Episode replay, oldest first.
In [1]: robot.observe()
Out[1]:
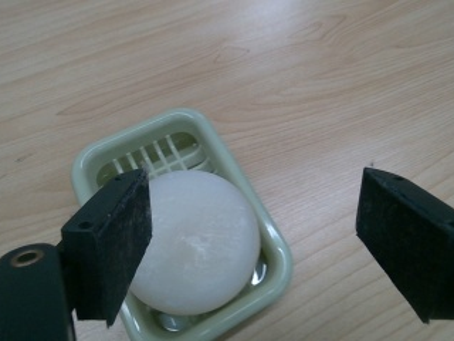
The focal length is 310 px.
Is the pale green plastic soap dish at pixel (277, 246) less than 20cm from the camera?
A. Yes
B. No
A. Yes
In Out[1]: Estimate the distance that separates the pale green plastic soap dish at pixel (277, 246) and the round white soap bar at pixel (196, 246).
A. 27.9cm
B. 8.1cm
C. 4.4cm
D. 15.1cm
C. 4.4cm
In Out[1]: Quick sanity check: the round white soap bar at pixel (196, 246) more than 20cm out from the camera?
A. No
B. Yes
A. No
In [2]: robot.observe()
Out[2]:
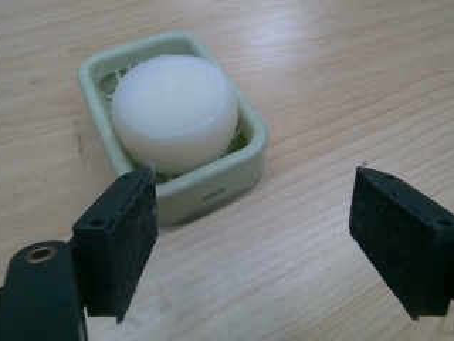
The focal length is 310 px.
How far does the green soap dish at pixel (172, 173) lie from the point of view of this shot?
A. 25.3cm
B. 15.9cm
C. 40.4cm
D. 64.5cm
B. 15.9cm
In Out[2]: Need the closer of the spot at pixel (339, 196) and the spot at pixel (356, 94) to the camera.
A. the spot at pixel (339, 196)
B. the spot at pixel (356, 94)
A. the spot at pixel (339, 196)
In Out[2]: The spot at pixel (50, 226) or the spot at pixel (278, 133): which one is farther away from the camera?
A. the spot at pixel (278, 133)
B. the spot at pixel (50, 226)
A. the spot at pixel (278, 133)
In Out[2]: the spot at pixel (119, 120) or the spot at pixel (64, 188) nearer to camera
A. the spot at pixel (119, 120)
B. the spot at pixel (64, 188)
A. the spot at pixel (119, 120)
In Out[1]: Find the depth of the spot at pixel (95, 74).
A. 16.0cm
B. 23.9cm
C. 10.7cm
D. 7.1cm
B. 23.9cm
